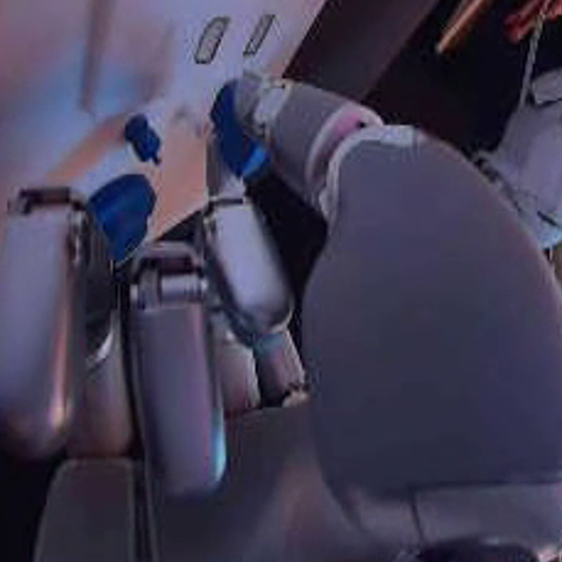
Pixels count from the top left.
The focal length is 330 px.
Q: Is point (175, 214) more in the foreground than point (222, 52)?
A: No
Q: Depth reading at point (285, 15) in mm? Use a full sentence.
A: The z-distance from the camera to point (285, 15) is 168 millimeters.
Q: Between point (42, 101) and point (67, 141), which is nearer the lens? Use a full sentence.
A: Between point (67, 141) and point (42, 101), the one closer to the camera is point (42, 101).
